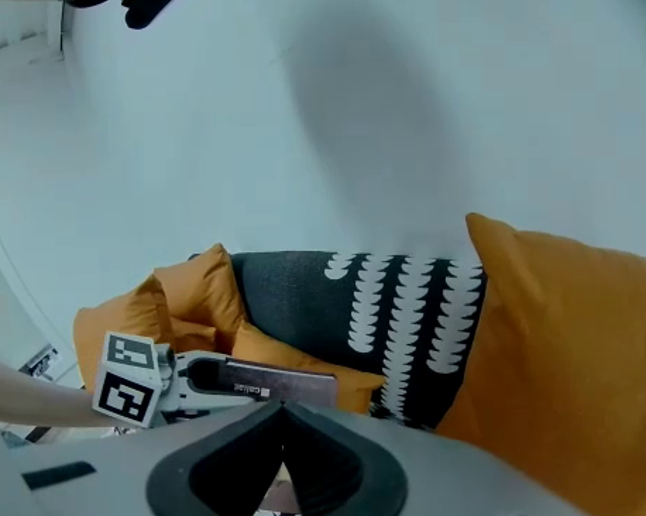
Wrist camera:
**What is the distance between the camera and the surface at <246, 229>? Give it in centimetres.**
54.9

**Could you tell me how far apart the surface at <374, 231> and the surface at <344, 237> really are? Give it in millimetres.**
60

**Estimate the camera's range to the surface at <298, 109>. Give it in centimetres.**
33.5

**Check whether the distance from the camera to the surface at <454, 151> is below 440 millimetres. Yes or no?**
Yes.

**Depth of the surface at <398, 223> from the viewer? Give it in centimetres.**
35.1

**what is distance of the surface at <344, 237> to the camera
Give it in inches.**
16.4

